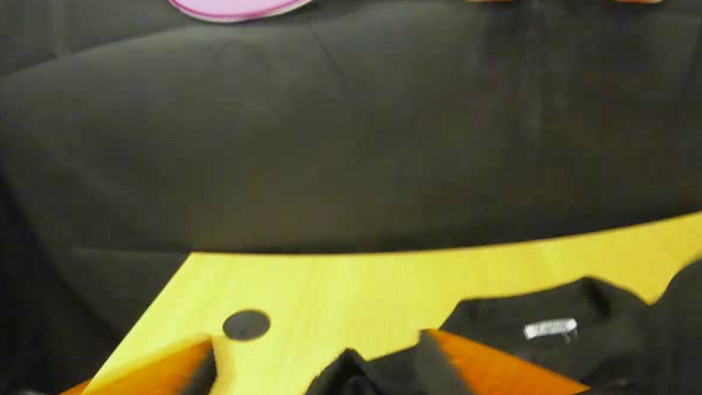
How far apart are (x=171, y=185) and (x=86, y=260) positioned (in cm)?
27.0

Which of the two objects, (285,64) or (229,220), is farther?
(229,220)

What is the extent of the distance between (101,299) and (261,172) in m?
0.46

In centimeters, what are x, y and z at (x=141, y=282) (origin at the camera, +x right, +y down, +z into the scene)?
(-34.0, 16.8, 53.6)

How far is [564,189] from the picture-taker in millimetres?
444

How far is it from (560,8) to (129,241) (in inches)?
26.92

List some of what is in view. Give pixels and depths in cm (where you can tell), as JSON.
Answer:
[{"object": "black garment", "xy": [625, 347]}, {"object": "pale wooden worktop", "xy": [342, 293], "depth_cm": 41.1}]

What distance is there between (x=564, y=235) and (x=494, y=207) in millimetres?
137

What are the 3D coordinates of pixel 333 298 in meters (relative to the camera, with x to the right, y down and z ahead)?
(-0.017, 0.129, 0.405)

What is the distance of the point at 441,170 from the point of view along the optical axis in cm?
43.9

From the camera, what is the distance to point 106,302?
56.8cm

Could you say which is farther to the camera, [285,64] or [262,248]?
[262,248]

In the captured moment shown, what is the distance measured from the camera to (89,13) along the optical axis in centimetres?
35.7

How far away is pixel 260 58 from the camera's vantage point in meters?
0.38

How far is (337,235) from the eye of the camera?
0.48 meters

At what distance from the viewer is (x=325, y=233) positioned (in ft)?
1.59

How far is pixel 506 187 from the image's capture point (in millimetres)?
447

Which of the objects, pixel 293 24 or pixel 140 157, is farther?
pixel 140 157
